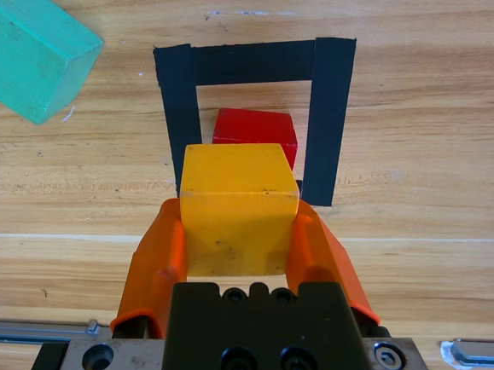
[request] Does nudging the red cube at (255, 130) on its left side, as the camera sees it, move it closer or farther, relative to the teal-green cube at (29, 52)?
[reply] Farther.
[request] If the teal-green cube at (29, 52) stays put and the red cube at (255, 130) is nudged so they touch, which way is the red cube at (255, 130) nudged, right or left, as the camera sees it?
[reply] Left.
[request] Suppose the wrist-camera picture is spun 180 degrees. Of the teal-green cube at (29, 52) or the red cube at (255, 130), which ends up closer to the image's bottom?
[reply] The teal-green cube.
